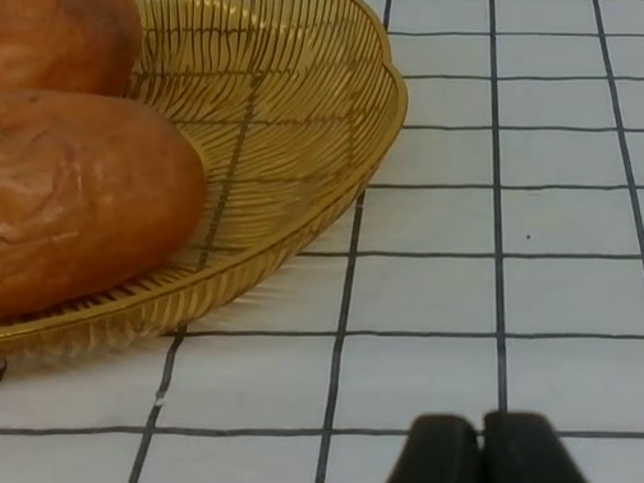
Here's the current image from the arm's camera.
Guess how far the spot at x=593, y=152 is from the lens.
About 0.419 metres
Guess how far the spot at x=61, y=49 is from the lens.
About 0.405 metres
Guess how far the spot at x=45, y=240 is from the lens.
About 0.330 metres
